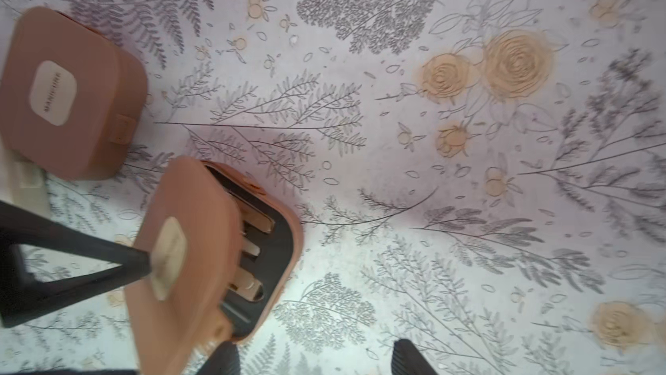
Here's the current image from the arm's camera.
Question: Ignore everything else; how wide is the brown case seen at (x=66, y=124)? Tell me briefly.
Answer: About 5 inches across.

